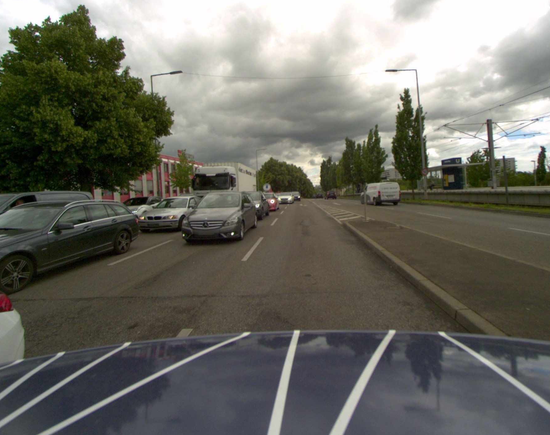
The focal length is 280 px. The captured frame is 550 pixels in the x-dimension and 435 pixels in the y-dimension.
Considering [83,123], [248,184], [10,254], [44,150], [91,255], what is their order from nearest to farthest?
[10,254] → [91,255] → [44,150] → [83,123] → [248,184]

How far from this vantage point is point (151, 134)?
16694 millimetres

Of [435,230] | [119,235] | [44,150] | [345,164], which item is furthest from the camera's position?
[345,164]

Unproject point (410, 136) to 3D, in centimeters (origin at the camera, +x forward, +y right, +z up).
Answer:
(2392, 1235, 729)

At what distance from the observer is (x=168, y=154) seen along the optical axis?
46230mm

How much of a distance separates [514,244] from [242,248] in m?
7.37

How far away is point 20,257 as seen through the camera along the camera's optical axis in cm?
517

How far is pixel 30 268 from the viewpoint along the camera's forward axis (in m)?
5.46

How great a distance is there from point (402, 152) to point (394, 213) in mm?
11047

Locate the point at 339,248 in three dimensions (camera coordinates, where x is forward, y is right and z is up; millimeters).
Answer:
(7677, 1792, -831)

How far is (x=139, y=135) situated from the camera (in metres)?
15.5

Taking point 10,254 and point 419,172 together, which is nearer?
point 10,254

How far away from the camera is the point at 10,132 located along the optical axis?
1432 centimetres

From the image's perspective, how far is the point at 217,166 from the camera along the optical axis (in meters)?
20.4

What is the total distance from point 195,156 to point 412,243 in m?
53.9

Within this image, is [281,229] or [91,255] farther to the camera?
[281,229]

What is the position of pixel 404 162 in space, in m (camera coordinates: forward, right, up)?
(24.26, 11.83, 5.00)

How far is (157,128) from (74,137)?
6190 millimetres

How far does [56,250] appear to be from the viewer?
583 centimetres

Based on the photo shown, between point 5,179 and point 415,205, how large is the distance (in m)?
25.1

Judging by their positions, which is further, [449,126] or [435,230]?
[449,126]

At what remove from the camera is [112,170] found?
54.7 feet

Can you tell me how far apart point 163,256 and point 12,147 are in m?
11.3
